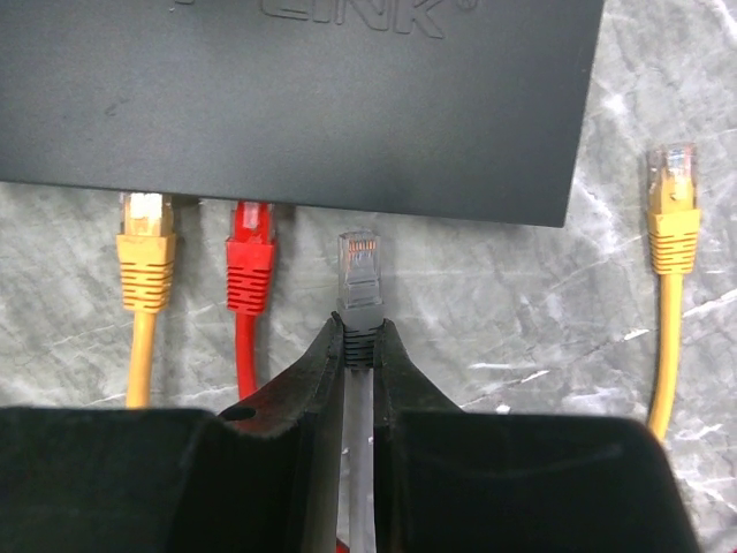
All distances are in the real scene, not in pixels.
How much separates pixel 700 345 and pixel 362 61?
16.1 centimetres

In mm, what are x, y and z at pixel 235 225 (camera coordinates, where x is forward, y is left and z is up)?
(129, 40, 14)

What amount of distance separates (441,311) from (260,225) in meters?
0.07

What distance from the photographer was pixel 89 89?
4.12 inches

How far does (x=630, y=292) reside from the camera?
0.532 ft

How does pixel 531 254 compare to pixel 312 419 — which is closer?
pixel 312 419

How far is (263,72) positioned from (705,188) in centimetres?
15.1

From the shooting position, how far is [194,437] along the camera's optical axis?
0.03m

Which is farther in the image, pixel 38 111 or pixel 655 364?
pixel 655 364

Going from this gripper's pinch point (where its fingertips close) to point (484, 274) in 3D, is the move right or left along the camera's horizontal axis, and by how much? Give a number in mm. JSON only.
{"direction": "right", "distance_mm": 42}

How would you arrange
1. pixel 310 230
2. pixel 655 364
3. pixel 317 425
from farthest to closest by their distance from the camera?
pixel 655 364 → pixel 310 230 → pixel 317 425

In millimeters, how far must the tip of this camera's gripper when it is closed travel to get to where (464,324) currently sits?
36

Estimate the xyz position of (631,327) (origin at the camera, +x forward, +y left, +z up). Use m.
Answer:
(0.166, -0.094, -0.020)

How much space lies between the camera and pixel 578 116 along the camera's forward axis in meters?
0.12

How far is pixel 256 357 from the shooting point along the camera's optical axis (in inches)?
5.95

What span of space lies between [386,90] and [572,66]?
0.05 metres

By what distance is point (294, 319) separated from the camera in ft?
0.49

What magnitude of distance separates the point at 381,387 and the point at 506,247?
3.25 inches

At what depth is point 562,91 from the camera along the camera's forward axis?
117 millimetres

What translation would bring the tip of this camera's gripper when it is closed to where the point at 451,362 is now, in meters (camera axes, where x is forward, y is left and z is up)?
(0.011, -0.032, -0.013)

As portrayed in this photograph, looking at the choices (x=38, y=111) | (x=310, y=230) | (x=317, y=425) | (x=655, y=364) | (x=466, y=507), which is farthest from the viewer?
(x=655, y=364)

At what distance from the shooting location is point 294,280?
0.481 feet

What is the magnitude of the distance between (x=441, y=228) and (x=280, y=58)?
71 millimetres

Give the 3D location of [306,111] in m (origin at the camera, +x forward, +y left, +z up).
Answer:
(0.111, 0.017, 0.040)

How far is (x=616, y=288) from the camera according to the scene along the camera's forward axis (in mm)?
161

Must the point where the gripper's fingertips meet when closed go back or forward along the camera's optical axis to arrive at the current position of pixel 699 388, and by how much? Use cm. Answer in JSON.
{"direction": "forward", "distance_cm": 2.6}
